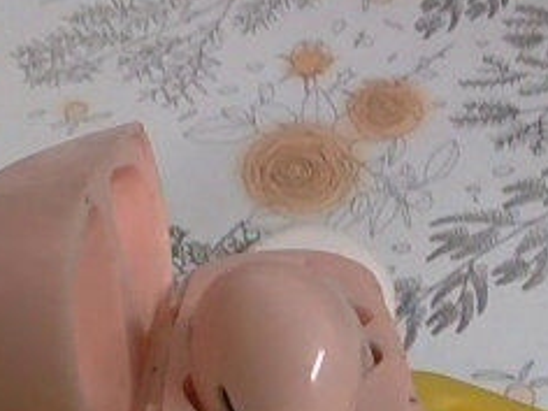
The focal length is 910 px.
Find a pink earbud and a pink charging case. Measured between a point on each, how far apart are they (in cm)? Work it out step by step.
Pink earbud: pixel (282, 354), depth: about 6.1 cm
Pink charging case: pixel (49, 316), depth: about 5.8 cm
Offset across the image: about 1.5 cm
Depth offset = 6.1 - 5.8 = 0.3 cm
Distance = sqrt(offset across the image^2 + depth offset^2) = sqrt(1.5^2 + 0.3^2) = 1.5 cm
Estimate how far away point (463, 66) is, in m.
0.345
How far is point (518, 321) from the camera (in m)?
0.267
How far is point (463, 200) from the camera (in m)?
0.300
